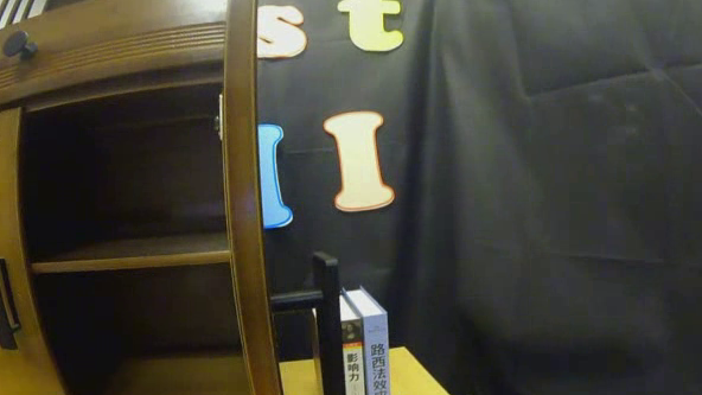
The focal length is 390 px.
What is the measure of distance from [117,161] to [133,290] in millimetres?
309

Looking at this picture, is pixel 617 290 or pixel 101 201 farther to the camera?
pixel 101 201

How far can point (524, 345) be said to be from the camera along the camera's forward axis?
66.4cm

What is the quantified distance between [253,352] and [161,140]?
2.279 ft

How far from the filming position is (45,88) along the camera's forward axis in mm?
332

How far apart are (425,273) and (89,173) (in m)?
0.918

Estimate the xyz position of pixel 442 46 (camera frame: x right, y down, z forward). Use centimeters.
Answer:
(27.6, -52.4, 105.7)

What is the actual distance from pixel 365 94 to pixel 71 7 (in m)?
0.869

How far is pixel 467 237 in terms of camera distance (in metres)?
0.860

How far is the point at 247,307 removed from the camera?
11.8cm

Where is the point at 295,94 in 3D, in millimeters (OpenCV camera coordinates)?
(-161, -351, 1092)

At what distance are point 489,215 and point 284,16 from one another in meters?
0.940

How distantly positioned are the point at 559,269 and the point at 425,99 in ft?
2.346

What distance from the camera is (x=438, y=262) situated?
100.0 centimetres

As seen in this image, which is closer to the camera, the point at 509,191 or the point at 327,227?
the point at 509,191

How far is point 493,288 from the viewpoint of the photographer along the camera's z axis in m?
0.766

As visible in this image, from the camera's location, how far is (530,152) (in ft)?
2.400

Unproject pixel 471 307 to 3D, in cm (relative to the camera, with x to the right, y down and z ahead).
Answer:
(28.2, 28.4, 81.8)

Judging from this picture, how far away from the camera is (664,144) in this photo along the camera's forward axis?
45.3cm

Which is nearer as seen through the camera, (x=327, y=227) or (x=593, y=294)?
(x=593, y=294)

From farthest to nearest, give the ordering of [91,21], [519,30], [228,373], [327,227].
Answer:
[327,227] > [519,30] > [228,373] > [91,21]

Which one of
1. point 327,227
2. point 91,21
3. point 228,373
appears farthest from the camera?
point 327,227

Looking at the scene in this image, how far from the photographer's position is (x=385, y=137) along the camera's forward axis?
1107mm
